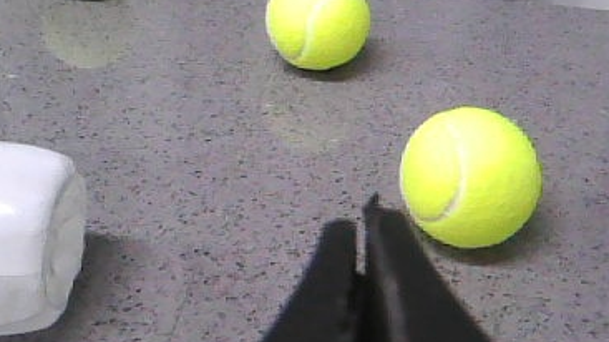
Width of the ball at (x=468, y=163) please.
Around 6.5 cm.
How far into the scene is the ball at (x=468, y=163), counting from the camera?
Around 37.0 cm.
